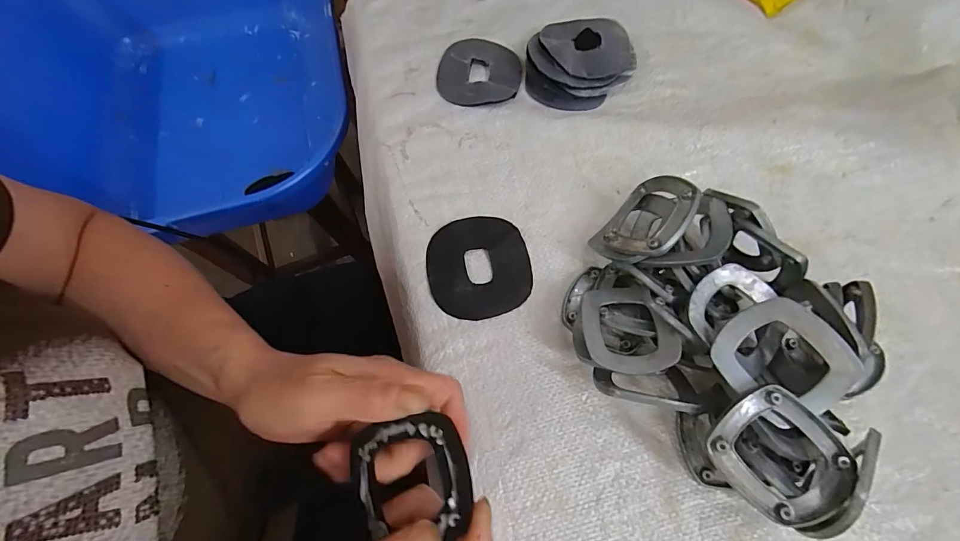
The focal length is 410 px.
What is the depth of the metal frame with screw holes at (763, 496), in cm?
21.0
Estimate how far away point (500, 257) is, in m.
0.305
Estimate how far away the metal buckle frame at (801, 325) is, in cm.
22.3
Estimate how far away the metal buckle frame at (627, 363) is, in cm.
25.8
